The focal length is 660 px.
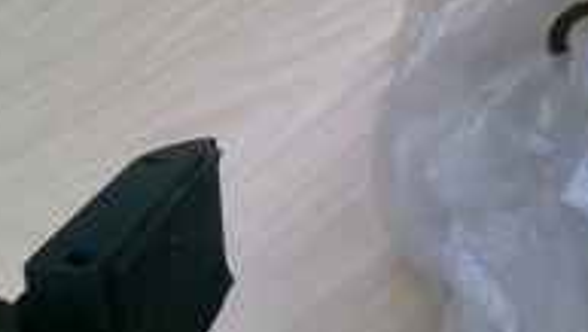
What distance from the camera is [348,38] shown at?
0.895 ft

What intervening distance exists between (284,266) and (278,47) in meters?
0.093

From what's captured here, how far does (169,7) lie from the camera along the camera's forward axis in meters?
0.292

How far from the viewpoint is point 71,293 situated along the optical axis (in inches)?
2.95

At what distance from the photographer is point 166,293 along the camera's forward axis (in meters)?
0.088

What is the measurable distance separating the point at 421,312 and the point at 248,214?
0.072 m

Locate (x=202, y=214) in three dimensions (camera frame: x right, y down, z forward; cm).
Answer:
(-1.3, 0.7, 10.0)

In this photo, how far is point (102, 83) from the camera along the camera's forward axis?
279 mm

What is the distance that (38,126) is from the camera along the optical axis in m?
0.274

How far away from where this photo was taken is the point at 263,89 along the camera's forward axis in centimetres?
26.7

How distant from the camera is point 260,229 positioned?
0.241 metres

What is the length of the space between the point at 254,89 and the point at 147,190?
179 millimetres

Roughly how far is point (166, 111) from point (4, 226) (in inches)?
2.78

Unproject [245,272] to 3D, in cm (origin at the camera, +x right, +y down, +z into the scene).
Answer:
(-1.6, 3.7, 23.5)

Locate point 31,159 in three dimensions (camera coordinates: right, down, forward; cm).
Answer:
(-9.7, -0.2, 26.8)

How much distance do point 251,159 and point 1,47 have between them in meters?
0.119

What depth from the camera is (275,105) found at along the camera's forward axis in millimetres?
263
